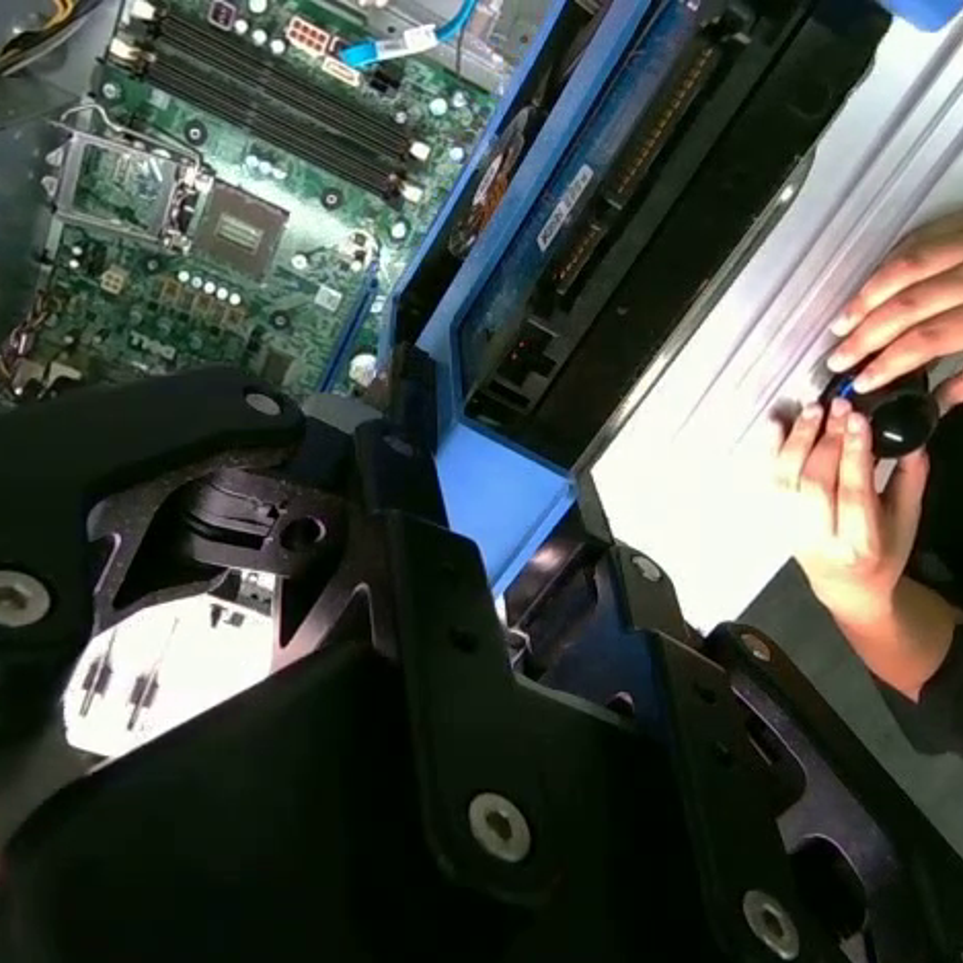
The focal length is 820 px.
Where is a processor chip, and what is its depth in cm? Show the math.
Pixel: (239, 230)
Edge pixels: (203, 216), (276, 245)
Apparent size = √((276 - 203)² + (245 - 216)²) = 79 px
True size ≈ 4.0 cm
Depth = focal length · true size / apparent size = 820 · 4.0 / 79 = 41.5 cm
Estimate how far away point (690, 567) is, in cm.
59.1
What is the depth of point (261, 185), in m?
0.424
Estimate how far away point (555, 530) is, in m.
0.141
